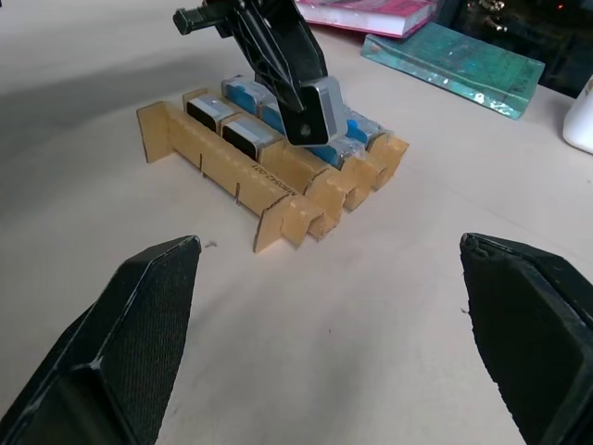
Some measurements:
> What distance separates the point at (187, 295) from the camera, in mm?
Approx. 92 mm
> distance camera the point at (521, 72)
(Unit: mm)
Approx. 554 mm
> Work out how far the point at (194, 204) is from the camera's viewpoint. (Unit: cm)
Approx. 29.7 cm
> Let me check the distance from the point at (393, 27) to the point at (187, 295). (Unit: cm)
Approx. 56.0 cm
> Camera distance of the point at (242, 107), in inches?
Approx. 13.4 in
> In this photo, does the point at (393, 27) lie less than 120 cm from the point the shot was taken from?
Yes
